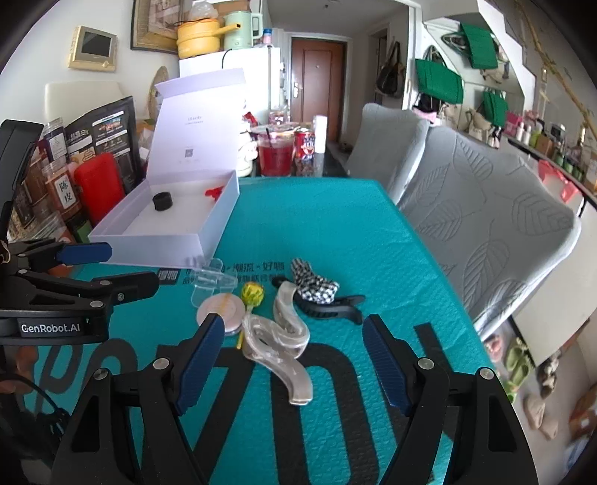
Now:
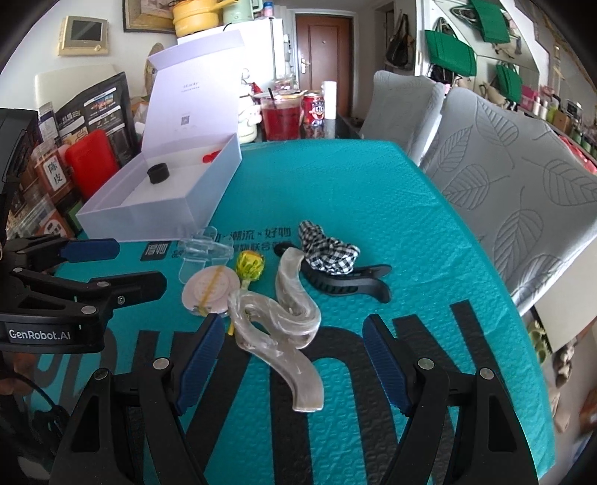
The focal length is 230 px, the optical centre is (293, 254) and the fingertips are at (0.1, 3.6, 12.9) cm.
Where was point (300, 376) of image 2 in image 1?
[295, 376]
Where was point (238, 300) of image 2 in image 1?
[249, 322]
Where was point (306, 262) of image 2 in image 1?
[298, 293]
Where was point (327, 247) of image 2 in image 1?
[315, 283]
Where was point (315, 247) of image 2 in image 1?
[305, 283]
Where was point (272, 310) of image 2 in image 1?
[273, 329]
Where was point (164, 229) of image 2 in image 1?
[175, 258]
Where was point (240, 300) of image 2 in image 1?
[250, 321]
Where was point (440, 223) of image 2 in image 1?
[410, 258]
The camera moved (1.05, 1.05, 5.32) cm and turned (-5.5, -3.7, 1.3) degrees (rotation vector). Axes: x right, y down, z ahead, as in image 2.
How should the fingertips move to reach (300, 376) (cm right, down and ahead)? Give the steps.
Match in image 1: (295, 376)
Lens distortion: too large to triangulate
Estimated depth ≈ 11.6 cm
Right of the camera ≈ 0.4 cm
Down from the camera ≈ 6.8 cm
From the fingertips = (right, down, depth) − fingertips = (0.4, 6.8, 11.6) − (0.1, 3.6, 12.9) = (0.3, 3.2, -1.3) cm
Would the fingertips close on that exact spot? no
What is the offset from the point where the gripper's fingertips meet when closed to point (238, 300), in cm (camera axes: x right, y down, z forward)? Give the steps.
Match in image 1: (249, 322)
Lens distortion: small
Without the rotation = (249, 322) rotated by (5.5, 3.7, -1.3) degrees = (266, 299)
Shift in x = 266 − 238 = 28 px
Pixels from centre = 266 − 293 = -27 px
Depth = (focal length × move right − pixels from centre × move ahead) / shift = (230 × 1.05 − (-27) × 5.32) / 28 = (241.5 − (-143.64)) / 28 = 385.14 / 28 = 13.8 cm
Right of the camera = (x − centre x) × depth / focal length = (238 − 293) × 13.8 / 230 = -3.3 cm
Down from the camera = (y − centre y) × depth / focal length = (300 − 254) × 13.8 / 230 = 2.8 cm
From the fingertips = (right, down, depth) − fingertips = (-3.3, 2.8, 13.8) − (0.1, 3.6, 12.9) = (-3.4, -0.8, 0.9) cm
Would the fingertips close on that exact spot? maybe
